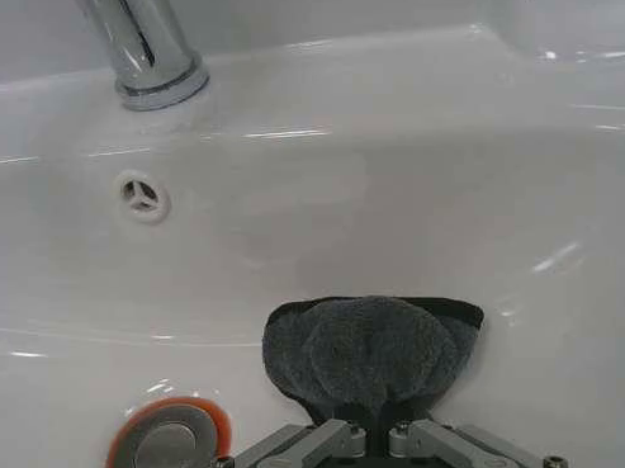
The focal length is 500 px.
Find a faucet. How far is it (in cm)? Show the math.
Position in the image: (140, 43)
Edges: (108, 56), (179, 25)
Size in the image = √((179 − 108)² + (56 − 25)²) = 77 px
Physical size ≈ 3.8 cm
Distance = focal length × physical size / size in the image = 500 × 3.8 / 77 = 24.7 cm
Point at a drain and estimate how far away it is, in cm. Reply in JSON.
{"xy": [166, 450], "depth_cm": 26.4}
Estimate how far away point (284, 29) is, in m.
0.27
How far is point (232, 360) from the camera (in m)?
0.28
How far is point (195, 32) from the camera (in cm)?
27.0
